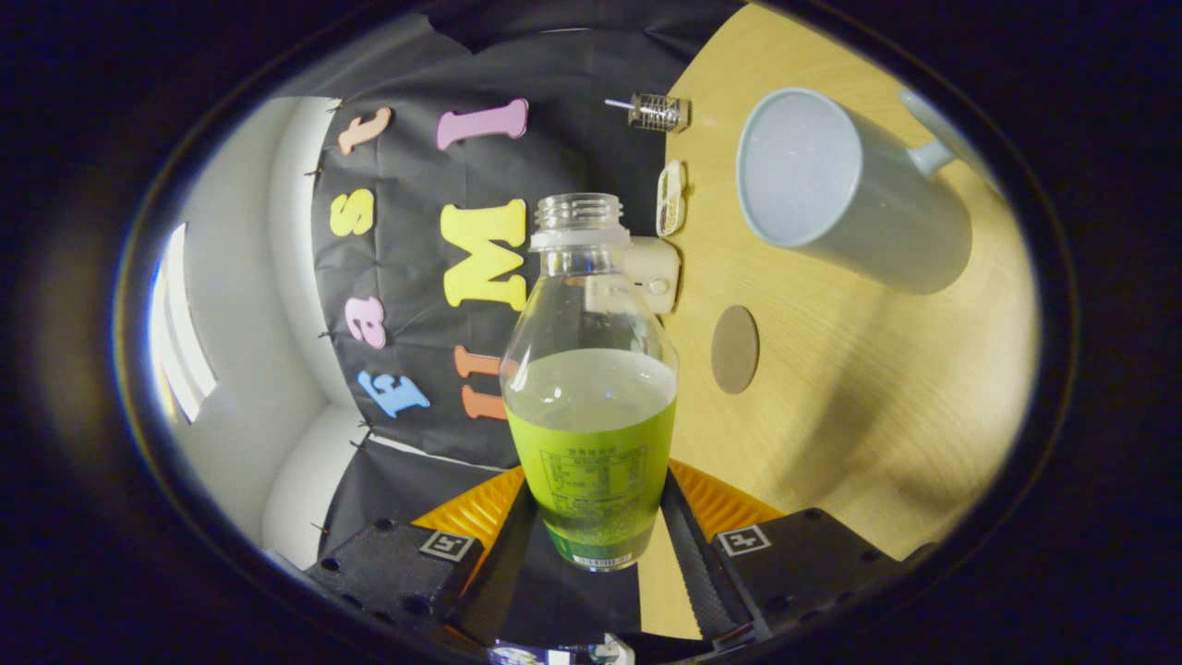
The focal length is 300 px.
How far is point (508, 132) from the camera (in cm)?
53.9
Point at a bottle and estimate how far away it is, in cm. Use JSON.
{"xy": [588, 366], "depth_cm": 8.5}
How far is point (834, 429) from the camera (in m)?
0.133
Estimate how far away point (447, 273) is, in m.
0.703
